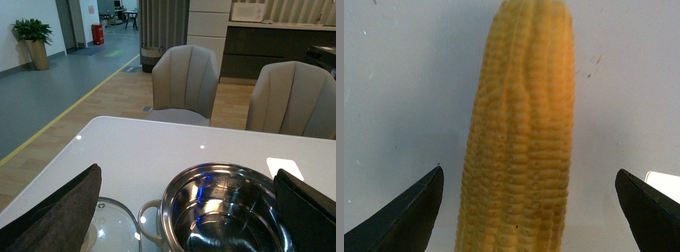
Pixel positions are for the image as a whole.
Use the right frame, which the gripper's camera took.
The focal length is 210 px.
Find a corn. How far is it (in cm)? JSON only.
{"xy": [520, 131], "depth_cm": 7.6}
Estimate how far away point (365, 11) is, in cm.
11.6
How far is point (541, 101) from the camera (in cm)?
7.6
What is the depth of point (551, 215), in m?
0.08
